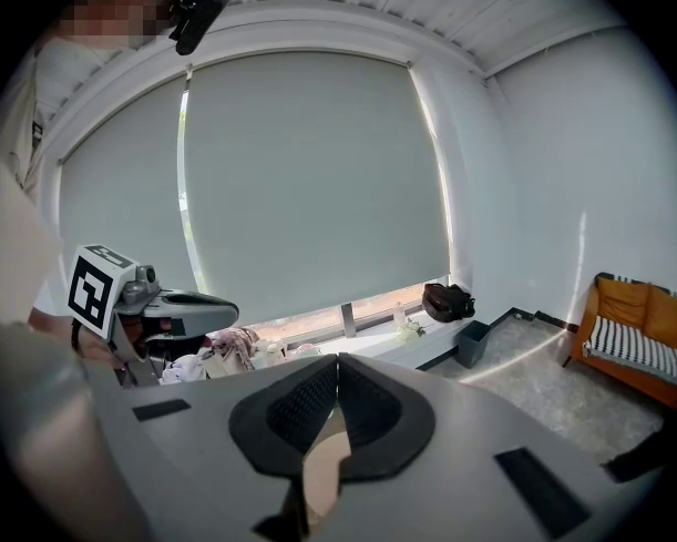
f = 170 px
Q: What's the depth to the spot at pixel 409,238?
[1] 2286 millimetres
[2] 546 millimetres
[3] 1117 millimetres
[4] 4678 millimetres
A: [3]
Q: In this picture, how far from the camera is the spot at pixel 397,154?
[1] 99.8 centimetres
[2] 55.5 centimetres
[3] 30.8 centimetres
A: [1]
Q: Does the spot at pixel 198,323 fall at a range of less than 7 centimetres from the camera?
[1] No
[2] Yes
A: [1]
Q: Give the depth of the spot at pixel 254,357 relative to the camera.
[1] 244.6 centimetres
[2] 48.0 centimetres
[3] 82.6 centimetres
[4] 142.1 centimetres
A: [3]
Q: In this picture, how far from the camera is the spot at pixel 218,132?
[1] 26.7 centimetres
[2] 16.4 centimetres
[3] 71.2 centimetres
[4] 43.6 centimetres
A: [3]
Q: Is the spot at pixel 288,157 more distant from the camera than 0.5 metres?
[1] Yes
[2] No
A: [1]
